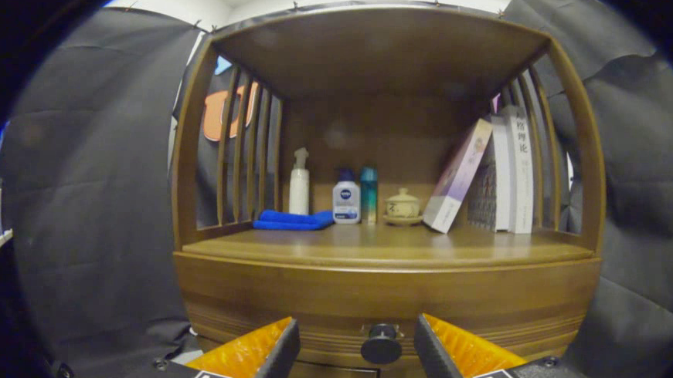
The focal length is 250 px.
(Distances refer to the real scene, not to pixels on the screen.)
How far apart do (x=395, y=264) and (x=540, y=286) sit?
172 mm

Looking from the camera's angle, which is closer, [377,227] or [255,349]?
[255,349]

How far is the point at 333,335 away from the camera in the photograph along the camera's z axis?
0.727 ft

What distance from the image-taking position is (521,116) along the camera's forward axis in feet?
1.152

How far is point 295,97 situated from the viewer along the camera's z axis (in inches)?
24.27

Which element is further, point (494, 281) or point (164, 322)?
point (164, 322)

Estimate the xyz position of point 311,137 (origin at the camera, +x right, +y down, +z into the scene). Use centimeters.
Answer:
(-6.7, -15.3, 62.8)

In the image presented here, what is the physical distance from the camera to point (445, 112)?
1.830ft

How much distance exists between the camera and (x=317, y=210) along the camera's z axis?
0.619 metres

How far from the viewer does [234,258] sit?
0.861ft

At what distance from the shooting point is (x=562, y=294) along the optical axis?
0.169 metres

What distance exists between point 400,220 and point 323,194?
21.6 centimetres

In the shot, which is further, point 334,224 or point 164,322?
point 164,322

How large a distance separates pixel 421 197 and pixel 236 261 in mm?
445

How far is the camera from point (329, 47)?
38.8cm

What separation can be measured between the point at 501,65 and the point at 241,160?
0.565 meters

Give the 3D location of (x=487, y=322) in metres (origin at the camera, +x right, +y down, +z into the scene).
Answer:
(0.159, 0.157, 0.188)
